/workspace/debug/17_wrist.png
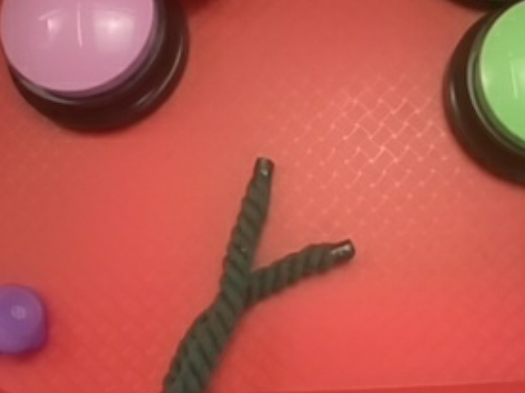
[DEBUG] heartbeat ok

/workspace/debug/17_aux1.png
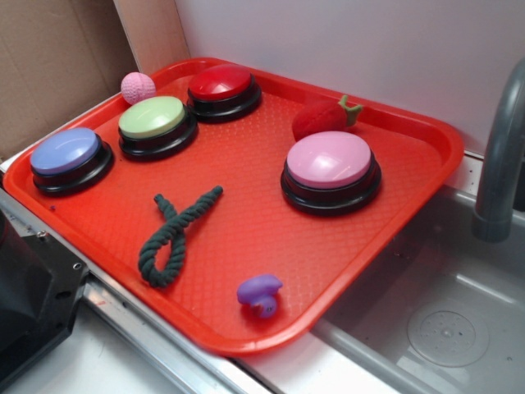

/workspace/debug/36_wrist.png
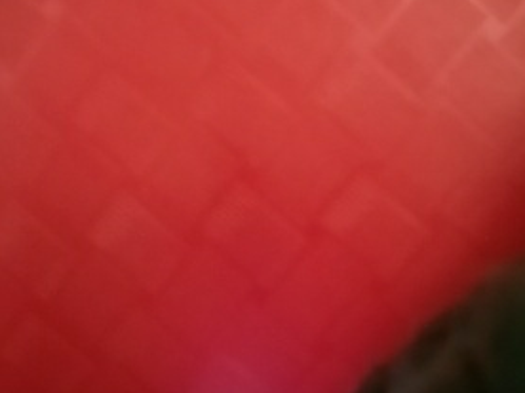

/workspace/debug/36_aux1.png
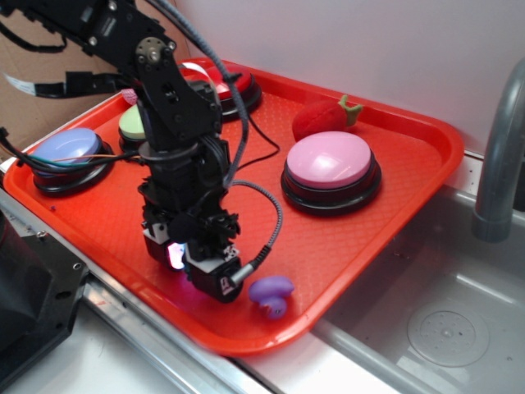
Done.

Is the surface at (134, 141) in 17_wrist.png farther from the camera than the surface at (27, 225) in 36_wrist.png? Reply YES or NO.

YES

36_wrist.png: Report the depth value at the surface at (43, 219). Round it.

0.07 m

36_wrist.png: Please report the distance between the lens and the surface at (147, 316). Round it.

0.07 m

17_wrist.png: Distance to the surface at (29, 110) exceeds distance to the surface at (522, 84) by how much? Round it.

0.06 m

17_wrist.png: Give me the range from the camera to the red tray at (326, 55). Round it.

0.30 m

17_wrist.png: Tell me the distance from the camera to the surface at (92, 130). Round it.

0.30 m

